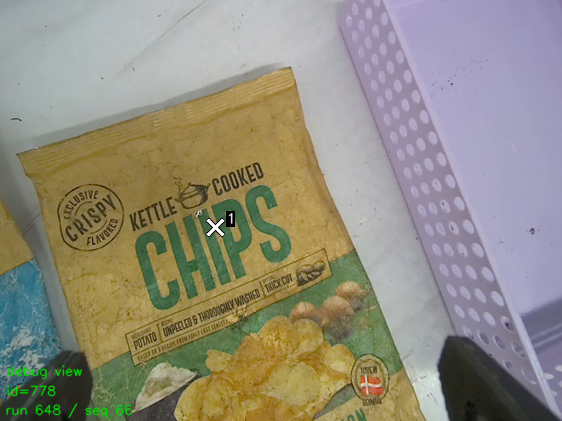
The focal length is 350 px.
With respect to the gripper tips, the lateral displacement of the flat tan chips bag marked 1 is 2 centimeters to the left.
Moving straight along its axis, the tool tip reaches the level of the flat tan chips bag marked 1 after 15 centimeters.
